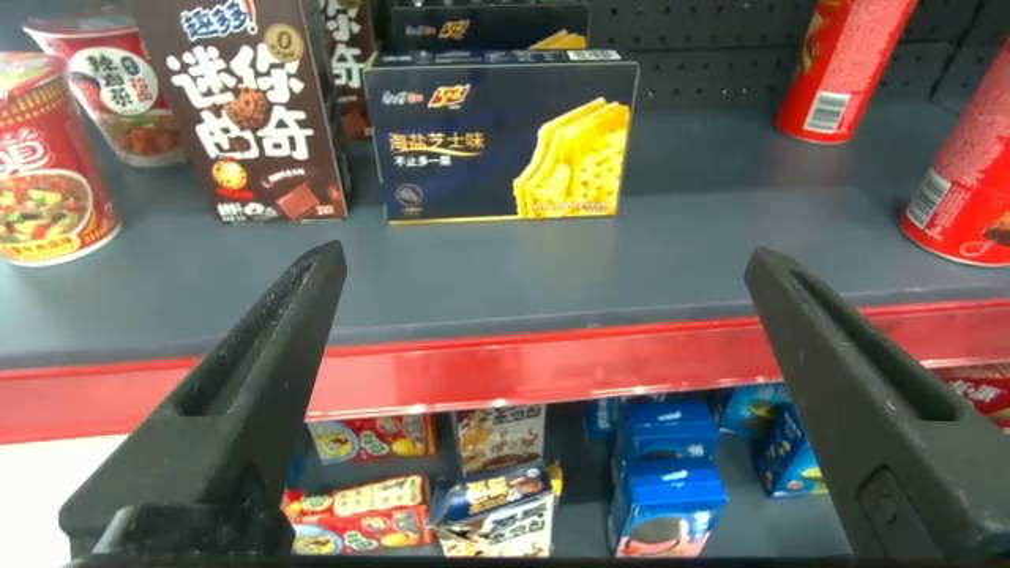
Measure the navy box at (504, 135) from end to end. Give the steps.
Real span ≈ 14.9 cm
Endpoints: (373, 140), (630, 131)
Span in pixels = √((630 - 373)² + (140 - 131)²) = 257 px
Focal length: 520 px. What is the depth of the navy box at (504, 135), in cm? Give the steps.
Depth = focal length · real span / span in pixels = 520 · 14.9 / 257 = 30.1 cm
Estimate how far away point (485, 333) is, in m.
0.266
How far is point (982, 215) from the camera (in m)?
0.298
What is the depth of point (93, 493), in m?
0.065
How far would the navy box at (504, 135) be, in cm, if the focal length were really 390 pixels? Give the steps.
Depth = focal length · real span / span in pixels = 390 · 14.9 / 257 = 22.6 cm
